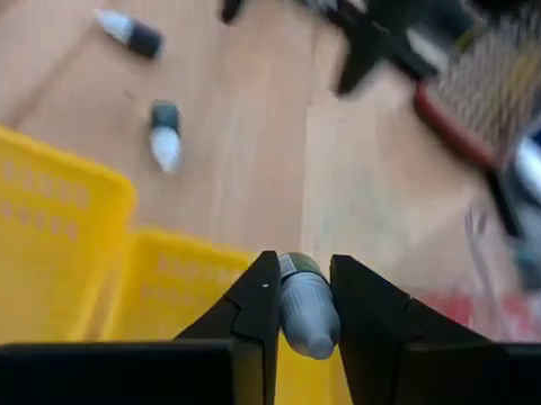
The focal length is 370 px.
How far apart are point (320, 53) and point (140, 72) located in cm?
25.3

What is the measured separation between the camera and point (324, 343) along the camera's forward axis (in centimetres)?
8.1

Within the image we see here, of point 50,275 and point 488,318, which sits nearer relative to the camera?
point 50,275

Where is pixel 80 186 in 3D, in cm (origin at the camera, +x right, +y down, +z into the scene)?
(-7.8, -0.7, 14.8)

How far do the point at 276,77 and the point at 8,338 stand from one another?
1.003 feet

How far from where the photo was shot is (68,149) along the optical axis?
20.7 cm

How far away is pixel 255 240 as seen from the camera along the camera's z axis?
0.246 meters

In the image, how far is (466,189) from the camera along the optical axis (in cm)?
47.1

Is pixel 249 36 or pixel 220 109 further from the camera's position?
pixel 249 36

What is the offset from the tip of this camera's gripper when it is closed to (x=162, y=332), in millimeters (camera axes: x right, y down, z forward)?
(-64, 46, 72)

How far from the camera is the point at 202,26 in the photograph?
343mm

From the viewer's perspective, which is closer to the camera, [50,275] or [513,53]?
[50,275]

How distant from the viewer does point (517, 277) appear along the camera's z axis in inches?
16.64

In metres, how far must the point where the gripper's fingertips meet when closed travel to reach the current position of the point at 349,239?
0.198

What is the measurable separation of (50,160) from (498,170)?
0.538 meters

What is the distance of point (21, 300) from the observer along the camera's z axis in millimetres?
156

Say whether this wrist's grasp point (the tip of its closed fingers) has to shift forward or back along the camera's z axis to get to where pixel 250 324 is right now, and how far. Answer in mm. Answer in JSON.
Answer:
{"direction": "back", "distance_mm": 45}

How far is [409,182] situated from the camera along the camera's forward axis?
1.313 feet

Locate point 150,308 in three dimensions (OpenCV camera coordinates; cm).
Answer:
(-6.0, 5.3, 18.0)

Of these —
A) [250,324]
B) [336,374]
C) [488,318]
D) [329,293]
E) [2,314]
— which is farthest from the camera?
[488,318]

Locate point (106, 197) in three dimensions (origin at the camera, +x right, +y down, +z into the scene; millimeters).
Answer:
(-68, -2, 151)

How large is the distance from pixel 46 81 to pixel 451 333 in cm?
25.2

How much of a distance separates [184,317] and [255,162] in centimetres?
13.7

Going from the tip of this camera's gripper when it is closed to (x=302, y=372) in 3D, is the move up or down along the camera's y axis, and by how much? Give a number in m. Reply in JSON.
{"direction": "down", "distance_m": 0.080}

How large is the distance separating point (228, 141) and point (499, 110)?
349mm

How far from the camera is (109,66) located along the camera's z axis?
0.837ft

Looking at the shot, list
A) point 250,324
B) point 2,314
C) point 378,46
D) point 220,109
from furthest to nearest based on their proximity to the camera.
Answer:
1. point 220,109
2. point 2,314
3. point 378,46
4. point 250,324
